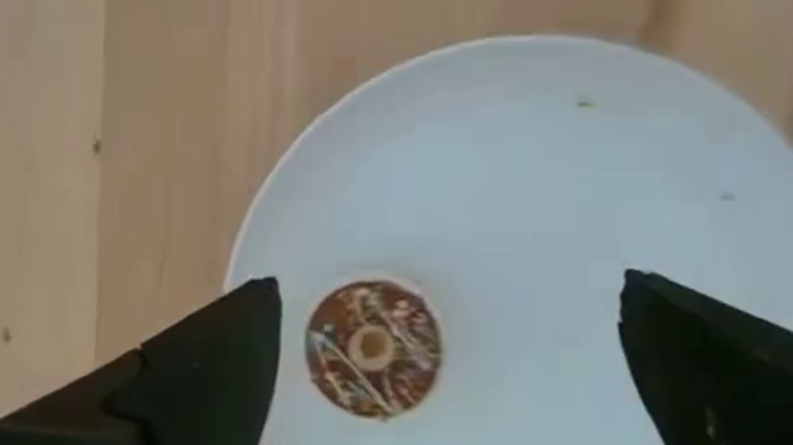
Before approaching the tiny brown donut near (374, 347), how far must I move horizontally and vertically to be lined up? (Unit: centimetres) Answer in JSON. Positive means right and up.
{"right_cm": -1.6, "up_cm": -6.1}
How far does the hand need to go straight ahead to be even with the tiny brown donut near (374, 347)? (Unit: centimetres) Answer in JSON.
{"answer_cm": 6.7}
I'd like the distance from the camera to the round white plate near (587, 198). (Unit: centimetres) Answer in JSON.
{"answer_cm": 18.8}
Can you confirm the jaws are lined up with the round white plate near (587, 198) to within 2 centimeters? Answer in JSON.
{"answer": false}
